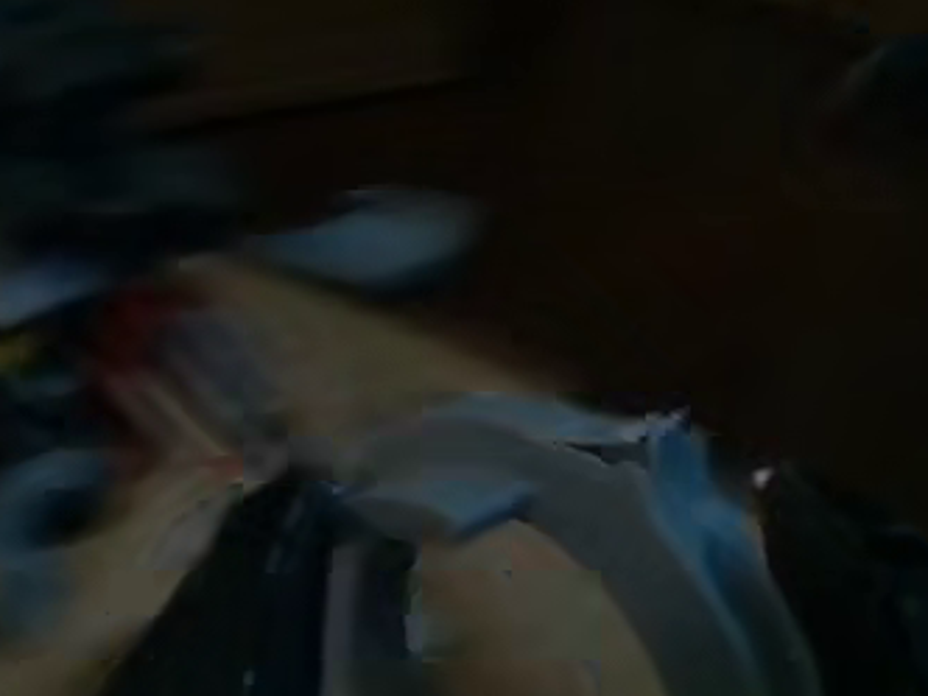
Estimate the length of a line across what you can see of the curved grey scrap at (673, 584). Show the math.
True size ≈ 4.0 cm
Opposite edges: (438, 408), (820, 695)
Apparent size = √((820 - 438)² + (695 - 408)²) = 478 px
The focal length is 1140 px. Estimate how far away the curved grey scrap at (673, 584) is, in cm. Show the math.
Distance from the camera = focal length × true size / apparent size = 1140 × 4.0 / 478 = 9.5 cm
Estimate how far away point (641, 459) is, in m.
0.09
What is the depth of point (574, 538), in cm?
9.4
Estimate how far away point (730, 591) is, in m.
0.09
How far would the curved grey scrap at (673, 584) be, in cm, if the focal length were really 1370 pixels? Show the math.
Distance from the camera = focal length × true size / apparent size = 1370 × 4.0 / 478 = 11.5 cm
